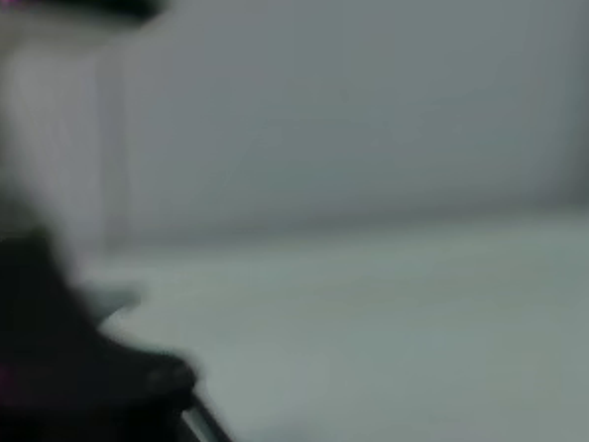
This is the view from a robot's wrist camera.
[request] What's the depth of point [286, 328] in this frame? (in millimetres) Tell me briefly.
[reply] Somewhere near 722 millimetres.
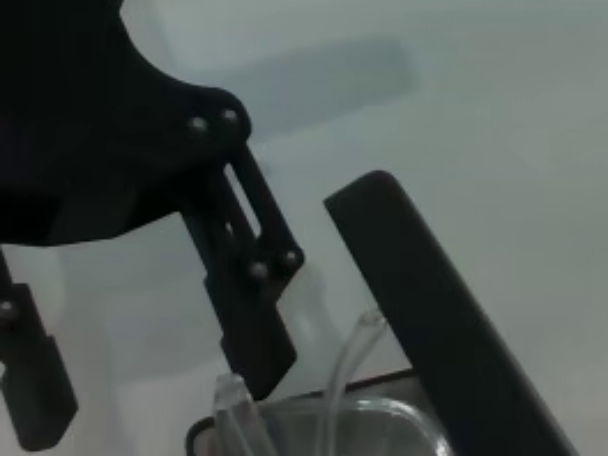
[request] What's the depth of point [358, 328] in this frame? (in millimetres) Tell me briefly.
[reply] Somewhere near 400 millimetres.
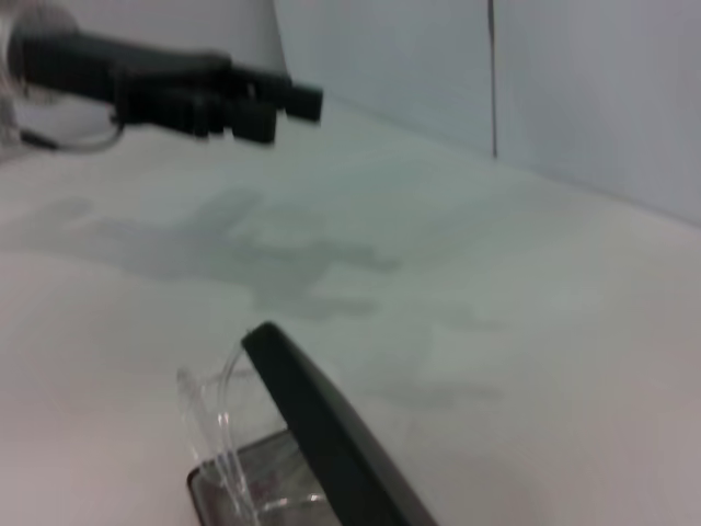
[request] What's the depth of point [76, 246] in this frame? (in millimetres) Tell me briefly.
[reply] Somewhere near 553 millimetres.
